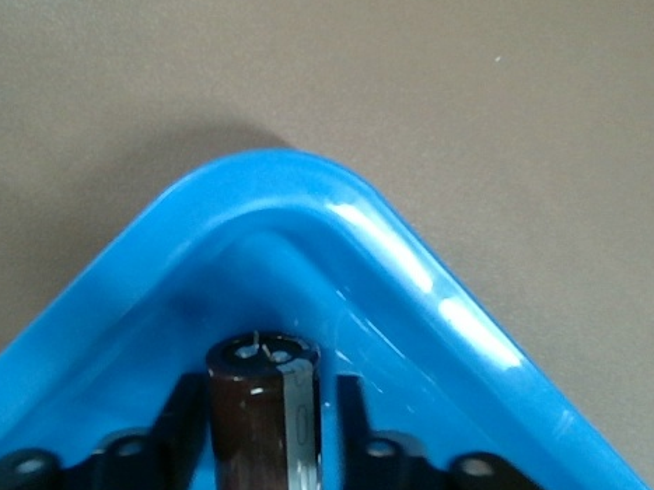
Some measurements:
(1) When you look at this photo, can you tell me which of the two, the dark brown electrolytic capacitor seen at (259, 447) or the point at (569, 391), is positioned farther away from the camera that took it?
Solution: the point at (569, 391)
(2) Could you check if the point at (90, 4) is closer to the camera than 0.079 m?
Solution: nope
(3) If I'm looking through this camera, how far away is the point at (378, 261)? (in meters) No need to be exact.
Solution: 0.13 m
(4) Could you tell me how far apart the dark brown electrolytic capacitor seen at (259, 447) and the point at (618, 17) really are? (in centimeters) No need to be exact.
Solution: 16 cm
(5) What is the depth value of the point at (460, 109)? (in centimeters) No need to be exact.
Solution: 16 cm
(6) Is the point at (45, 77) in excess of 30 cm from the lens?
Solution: nope
